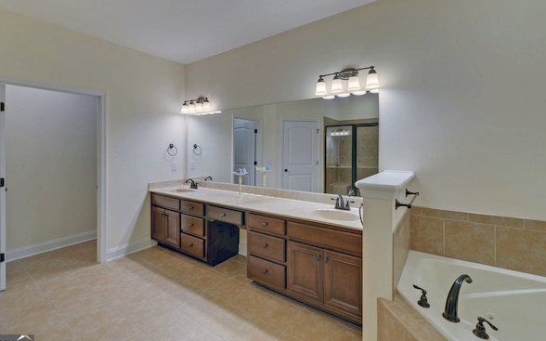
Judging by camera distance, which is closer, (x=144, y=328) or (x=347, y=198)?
(x=144, y=328)

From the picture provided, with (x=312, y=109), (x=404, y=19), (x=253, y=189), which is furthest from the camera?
(x=253, y=189)

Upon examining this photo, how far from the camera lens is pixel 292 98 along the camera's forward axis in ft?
8.63

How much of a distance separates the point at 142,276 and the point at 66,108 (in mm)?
2719

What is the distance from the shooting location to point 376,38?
2.10m

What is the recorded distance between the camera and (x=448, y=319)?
1.21m

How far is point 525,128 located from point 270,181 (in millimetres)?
2209

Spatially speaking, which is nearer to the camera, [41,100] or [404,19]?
[404,19]

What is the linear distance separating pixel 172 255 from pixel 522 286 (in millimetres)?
3386

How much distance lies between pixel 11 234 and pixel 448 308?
4.54 metres

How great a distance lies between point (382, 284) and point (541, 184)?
1278 millimetres

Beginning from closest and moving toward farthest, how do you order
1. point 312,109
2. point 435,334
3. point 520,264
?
point 435,334
point 520,264
point 312,109

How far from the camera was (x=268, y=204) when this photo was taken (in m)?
2.47

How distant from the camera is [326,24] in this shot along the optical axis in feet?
7.78

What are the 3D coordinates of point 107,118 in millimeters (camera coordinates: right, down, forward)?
(-2053, -646, 2963)

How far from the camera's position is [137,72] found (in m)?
3.24

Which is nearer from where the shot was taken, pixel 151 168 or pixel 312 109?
pixel 312 109

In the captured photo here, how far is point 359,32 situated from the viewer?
2183 millimetres

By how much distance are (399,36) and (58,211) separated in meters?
4.70

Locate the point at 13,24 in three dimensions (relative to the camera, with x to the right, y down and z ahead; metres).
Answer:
(-2.52, -1.42, 2.32)

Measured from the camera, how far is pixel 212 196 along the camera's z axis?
9.79ft

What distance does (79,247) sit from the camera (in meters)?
3.47

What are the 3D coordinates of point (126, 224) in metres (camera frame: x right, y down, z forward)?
(-1.94, 0.71, 3.20)
